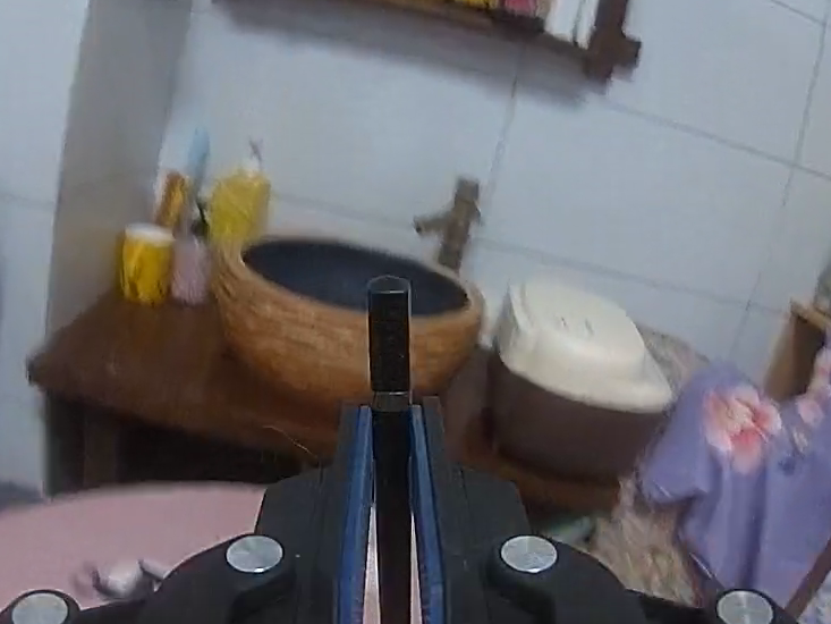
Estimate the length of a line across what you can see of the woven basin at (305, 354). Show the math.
Physical size ≈ 35.2 cm
Edges: (215, 295), (470, 353)
Size in the image = √((470 − 215)² + (353 − 295)²) = 262 px
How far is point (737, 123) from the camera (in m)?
1.206
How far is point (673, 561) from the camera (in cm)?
83.2
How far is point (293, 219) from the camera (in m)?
1.247
